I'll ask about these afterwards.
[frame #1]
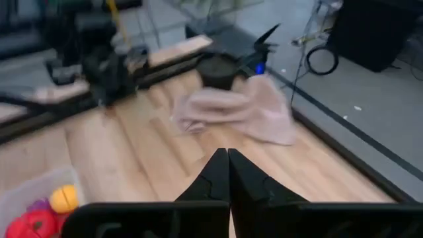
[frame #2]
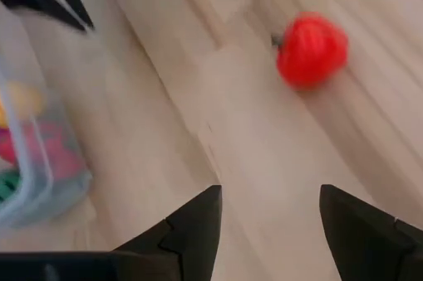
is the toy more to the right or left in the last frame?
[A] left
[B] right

B

